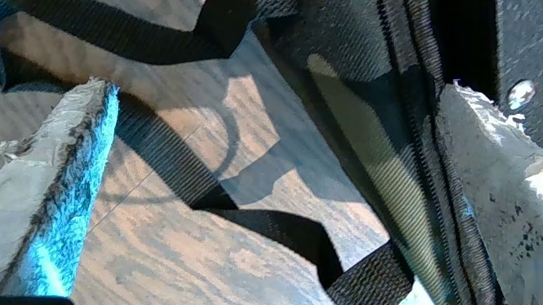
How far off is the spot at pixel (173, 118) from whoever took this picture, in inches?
10.6 inches
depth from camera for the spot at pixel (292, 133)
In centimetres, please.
29.3 centimetres
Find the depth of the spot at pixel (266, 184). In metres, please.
0.309 metres
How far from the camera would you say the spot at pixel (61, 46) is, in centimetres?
23.2 centimetres
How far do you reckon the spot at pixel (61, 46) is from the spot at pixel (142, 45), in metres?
0.058 metres
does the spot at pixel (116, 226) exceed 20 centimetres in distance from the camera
yes
